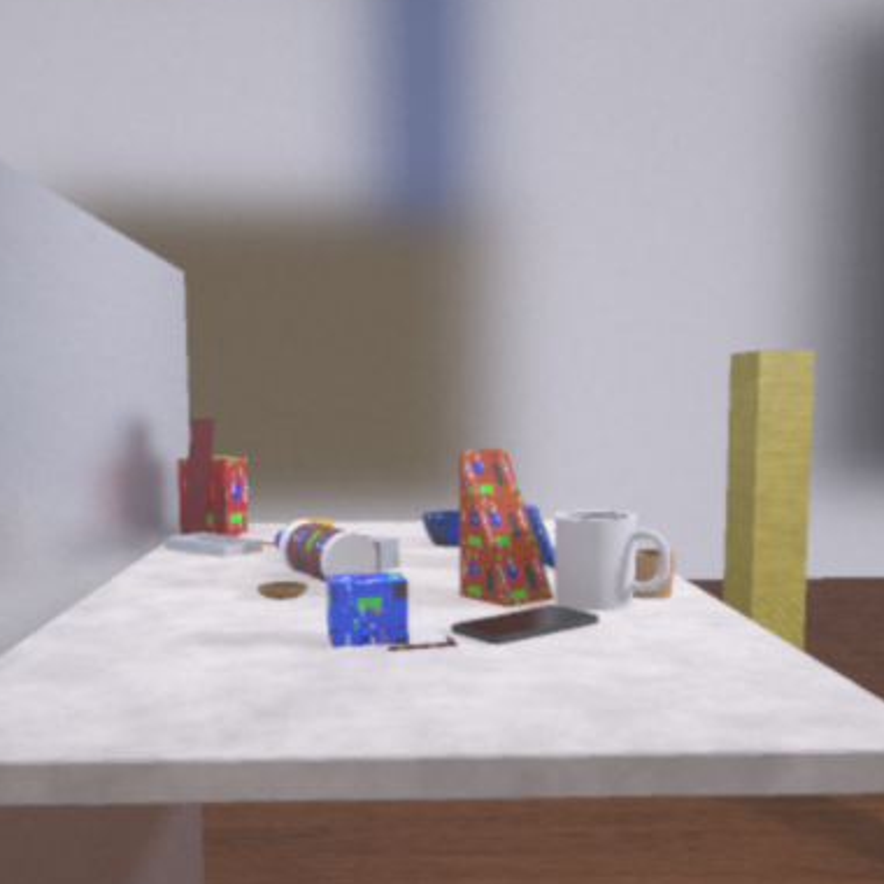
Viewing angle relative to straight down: 87 degrees
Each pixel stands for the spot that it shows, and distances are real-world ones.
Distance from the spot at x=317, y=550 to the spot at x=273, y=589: 7 cm
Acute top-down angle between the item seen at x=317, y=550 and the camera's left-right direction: 57 degrees
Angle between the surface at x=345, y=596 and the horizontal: 90 degrees
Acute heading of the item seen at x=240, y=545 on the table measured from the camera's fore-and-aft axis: 53 degrees
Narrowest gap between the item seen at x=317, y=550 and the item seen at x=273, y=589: 3 cm
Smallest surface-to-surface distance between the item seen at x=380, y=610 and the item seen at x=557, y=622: 5 cm
